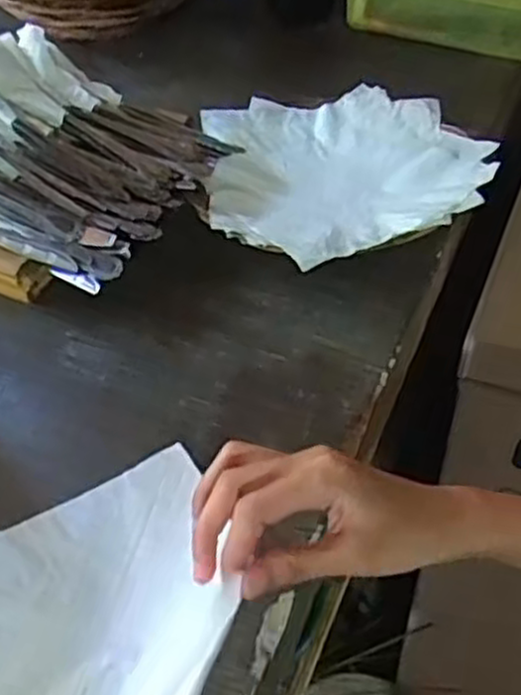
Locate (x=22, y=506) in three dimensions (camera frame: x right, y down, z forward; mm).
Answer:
(-139, 92, 447)

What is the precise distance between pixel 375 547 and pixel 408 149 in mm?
422

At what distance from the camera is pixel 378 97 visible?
2.309 ft

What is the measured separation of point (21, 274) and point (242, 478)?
280 millimetres

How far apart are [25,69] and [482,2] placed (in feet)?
1.563

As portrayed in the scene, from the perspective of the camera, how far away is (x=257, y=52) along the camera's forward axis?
3.064 feet

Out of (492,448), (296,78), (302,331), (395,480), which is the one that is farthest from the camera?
(296,78)

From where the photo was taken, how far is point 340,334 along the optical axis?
1.789 feet

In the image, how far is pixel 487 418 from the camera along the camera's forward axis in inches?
28.18

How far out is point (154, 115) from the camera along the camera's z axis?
26.38 inches

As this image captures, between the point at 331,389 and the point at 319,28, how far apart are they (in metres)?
0.590

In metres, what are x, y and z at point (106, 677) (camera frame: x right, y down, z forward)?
(-0.074, 0.159, 0.372)

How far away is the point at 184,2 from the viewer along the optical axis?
0.884m

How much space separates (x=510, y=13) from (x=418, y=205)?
1.141ft

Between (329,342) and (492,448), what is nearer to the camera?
(329,342)

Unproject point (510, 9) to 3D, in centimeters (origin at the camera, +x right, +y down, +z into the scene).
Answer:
(26.0, -35.2, 80.6)

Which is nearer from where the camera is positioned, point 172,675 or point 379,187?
point 172,675

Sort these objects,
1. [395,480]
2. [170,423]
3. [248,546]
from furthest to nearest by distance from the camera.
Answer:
1. [170,423]
2. [395,480]
3. [248,546]

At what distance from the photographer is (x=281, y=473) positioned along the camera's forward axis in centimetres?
35.7

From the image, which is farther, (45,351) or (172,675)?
(45,351)

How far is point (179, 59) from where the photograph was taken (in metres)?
0.914

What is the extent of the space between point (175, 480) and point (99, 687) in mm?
118

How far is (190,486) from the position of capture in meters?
0.440
